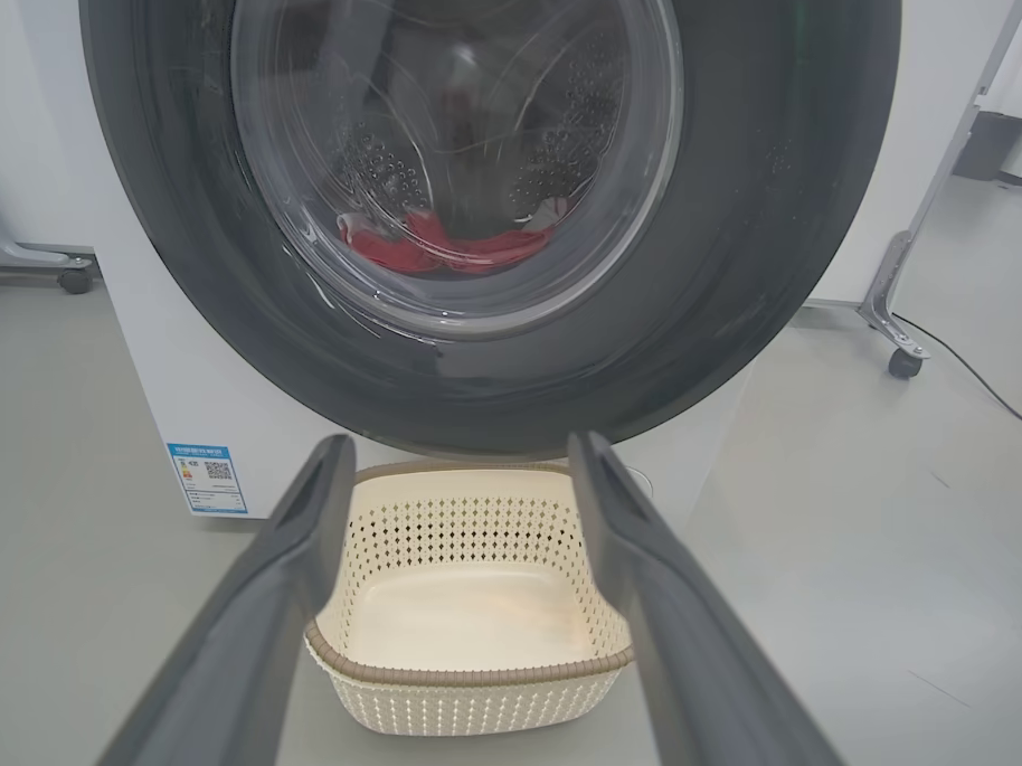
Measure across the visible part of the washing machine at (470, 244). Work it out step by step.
True span: about 51.4 cm
Opposite edges: (95, 244), (839, 244)
Span in the image = 839 - 95 = 744 px
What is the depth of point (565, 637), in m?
0.50
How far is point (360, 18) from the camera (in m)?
0.37
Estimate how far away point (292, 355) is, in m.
0.44
